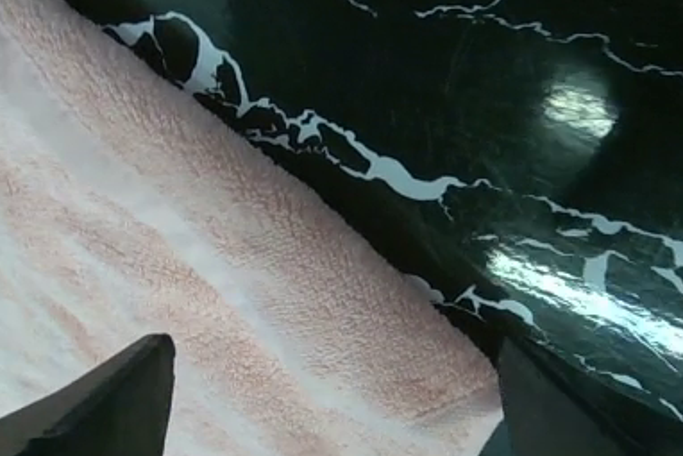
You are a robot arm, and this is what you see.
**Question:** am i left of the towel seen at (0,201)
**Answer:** no

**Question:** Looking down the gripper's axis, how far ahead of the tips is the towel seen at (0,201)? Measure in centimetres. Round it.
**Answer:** 8

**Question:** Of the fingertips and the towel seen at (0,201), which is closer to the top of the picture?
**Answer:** the towel seen at (0,201)

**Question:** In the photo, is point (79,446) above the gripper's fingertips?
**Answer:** no

